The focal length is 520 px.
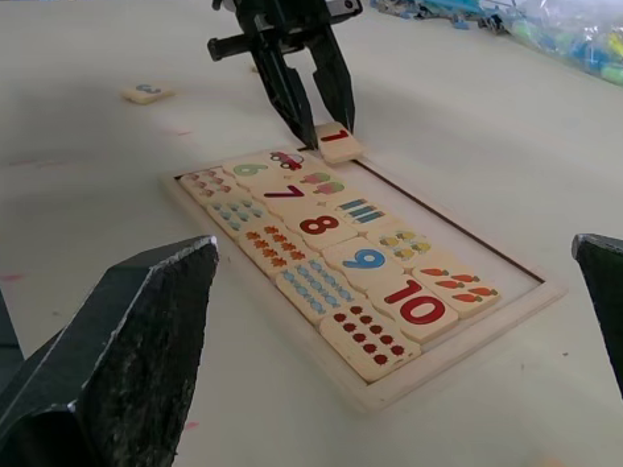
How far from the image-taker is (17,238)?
0.883 feet

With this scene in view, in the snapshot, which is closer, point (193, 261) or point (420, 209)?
point (193, 261)

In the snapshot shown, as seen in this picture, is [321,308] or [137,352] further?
[321,308]

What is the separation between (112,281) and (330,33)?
1.057ft

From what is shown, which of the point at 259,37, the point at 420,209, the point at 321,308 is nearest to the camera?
the point at 321,308

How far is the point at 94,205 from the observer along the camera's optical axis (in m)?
0.298

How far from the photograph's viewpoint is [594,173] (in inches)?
14.50

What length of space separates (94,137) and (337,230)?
19.9cm

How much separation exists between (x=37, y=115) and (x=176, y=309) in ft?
1.240

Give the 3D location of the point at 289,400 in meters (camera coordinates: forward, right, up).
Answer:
(0.194, -0.008, -0.062)

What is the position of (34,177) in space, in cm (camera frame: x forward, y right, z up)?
(32.1, -16.7, 3.4)

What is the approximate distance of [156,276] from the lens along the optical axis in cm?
7.7

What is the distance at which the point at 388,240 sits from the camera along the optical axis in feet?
0.906

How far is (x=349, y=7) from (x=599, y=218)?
21.6 centimetres

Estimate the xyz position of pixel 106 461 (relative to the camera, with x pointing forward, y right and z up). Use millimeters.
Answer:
(63, -24, -27)

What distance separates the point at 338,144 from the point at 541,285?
17.2cm

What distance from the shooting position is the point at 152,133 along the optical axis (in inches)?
15.00

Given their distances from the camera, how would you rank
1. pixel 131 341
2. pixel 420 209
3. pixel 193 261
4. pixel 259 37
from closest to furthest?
pixel 131 341 < pixel 193 261 < pixel 420 209 < pixel 259 37

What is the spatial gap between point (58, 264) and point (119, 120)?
176mm

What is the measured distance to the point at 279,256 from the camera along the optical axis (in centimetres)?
26.0

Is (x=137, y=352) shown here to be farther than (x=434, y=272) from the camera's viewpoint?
No

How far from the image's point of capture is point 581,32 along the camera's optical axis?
2.054 feet

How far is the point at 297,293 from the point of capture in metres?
0.238
